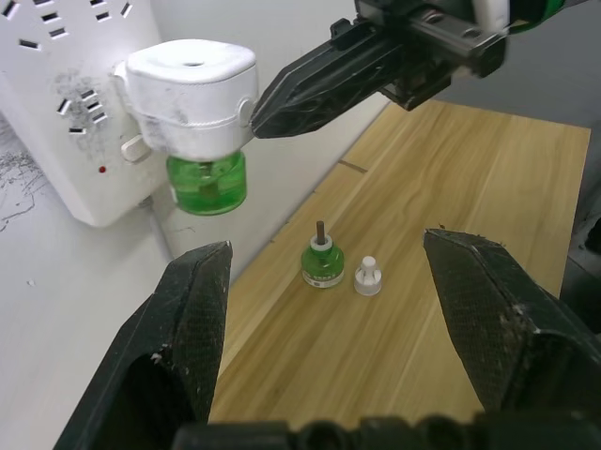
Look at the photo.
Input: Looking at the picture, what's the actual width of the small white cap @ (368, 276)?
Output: 2.6 centimeters
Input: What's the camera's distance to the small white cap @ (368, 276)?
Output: 36.6 centimeters
